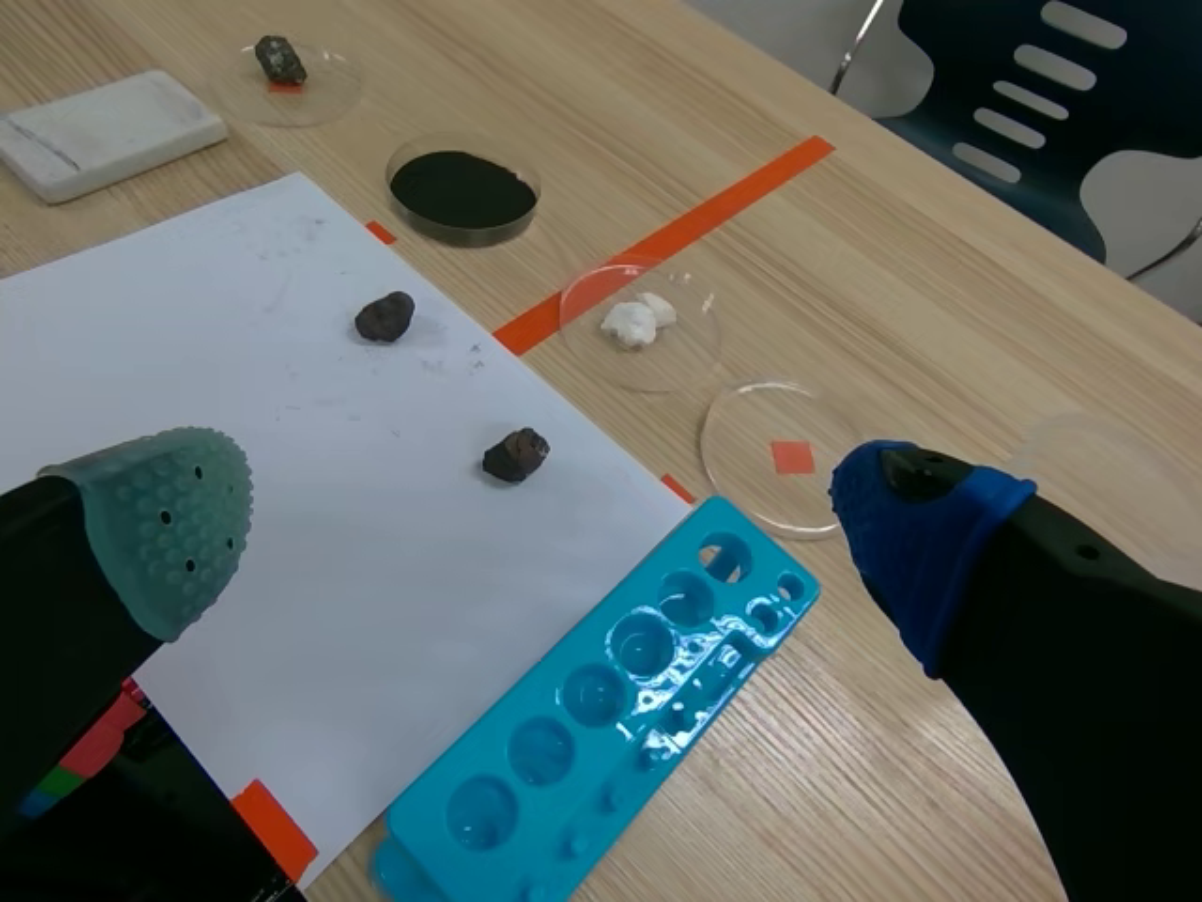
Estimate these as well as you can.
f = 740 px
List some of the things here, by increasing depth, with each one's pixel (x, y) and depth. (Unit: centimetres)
1. white paper sheet: [431, 515], 32.0 cm
2. dark brown rock: [523, 451], 32.4 cm
3. dark brown rock: [385, 318], 35.3 cm
4. clear petri dish: [774, 450], 37.7 cm
5. white rock: [631, 324], 38.9 cm
6. white rock: [658, 305], 40.1 cm
7. clear petri dish: [682, 354], 40.1 cm
8. clear petri dish: [1116, 482], 41.6 cm
9. petri dish with black powder: [470, 190], 43.4 cm
10. dark brown rock: [277, 57], 44.6 cm
11. clear petri dish: [333, 87], 46.6 cm
12. dark blue chair: [1024, 98], 104.5 cm

